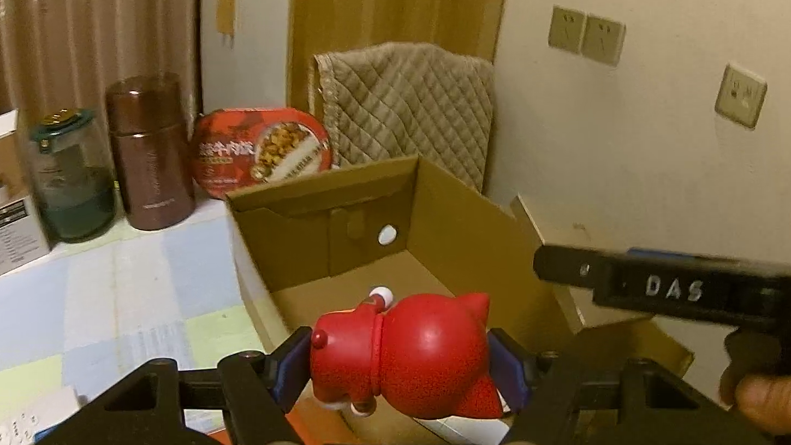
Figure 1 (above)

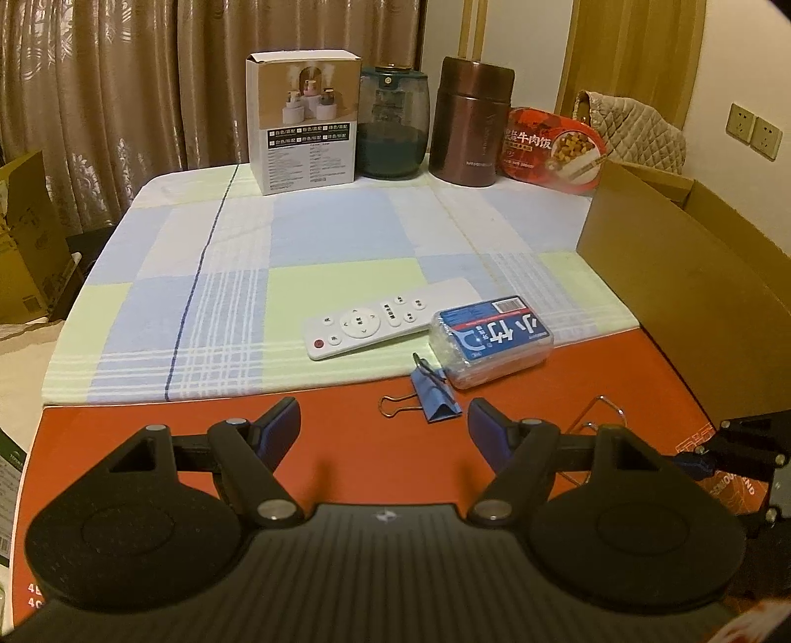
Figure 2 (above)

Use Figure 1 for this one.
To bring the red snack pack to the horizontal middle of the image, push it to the right.
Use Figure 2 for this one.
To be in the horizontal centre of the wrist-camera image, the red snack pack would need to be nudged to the left.
